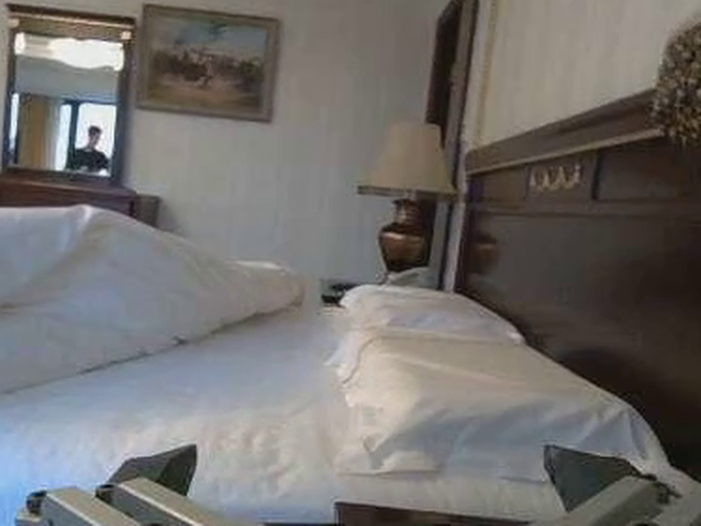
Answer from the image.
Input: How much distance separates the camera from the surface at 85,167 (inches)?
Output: 172.4
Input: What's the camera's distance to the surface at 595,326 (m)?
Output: 1.486
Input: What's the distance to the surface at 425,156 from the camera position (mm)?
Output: 3108
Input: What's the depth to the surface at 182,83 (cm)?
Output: 439.4
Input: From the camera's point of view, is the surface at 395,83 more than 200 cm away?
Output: Yes
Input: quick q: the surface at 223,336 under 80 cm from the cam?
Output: No
